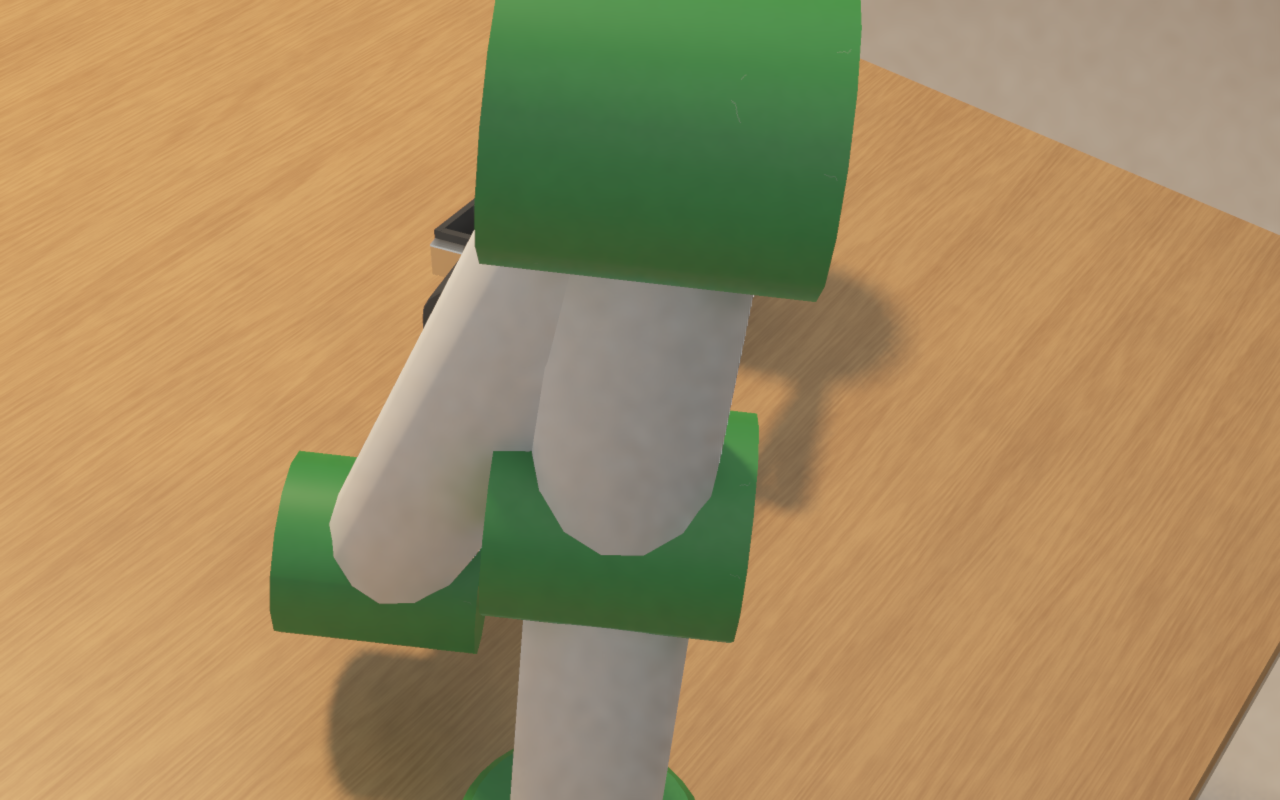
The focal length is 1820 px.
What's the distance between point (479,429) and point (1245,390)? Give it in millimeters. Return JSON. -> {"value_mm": 535}
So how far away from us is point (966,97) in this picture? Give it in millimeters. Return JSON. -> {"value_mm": 2581}
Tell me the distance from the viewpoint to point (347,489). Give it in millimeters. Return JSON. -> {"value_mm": 606}
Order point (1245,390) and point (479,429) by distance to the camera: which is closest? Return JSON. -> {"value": "point (479,429)"}
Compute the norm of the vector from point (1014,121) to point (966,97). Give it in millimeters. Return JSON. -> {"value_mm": 81}
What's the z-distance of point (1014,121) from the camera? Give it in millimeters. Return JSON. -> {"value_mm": 2545}
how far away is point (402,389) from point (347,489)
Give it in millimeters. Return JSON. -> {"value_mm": 94}
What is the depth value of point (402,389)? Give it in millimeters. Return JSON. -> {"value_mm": 523}
